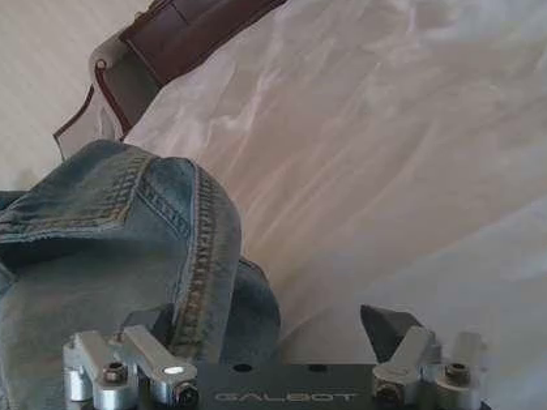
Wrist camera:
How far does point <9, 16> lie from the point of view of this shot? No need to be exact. 352 cm
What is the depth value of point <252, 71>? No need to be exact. 109 cm
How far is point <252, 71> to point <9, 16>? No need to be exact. 323 cm
